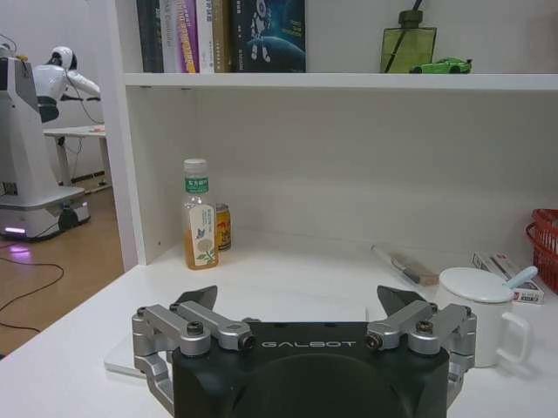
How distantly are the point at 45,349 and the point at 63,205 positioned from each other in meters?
2.685

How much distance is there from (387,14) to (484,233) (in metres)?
0.477

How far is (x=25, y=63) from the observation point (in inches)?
92.09

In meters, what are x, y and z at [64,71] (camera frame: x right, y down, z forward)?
(-1.716, -1.113, 2.678)

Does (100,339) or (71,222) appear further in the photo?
(71,222)

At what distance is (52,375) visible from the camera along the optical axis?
392 millimetres

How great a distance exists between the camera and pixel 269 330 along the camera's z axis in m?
0.143

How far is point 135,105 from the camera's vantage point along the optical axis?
580 millimetres

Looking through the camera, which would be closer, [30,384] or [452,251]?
[30,384]

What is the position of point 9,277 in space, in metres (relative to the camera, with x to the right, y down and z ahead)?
(-1.650, 0.394, 2.053)

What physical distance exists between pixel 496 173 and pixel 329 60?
40.0cm

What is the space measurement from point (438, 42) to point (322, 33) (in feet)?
0.711

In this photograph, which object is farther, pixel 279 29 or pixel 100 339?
pixel 279 29

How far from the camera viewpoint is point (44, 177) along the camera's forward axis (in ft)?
8.389

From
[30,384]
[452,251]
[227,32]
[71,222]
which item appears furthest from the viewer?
[71,222]

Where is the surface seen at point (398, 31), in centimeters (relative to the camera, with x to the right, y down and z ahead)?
(20.7, -32.2, 60.5)

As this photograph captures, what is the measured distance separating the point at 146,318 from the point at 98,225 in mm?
3099

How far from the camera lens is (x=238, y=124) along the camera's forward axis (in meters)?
0.768

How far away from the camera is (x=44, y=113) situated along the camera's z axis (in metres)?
2.582

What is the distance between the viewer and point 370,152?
0.716m

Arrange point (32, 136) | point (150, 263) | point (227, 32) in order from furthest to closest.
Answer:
point (32, 136)
point (150, 263)
point (227, 32)

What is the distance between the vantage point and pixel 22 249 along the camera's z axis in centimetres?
241.8

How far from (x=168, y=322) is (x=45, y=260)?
2634 mm
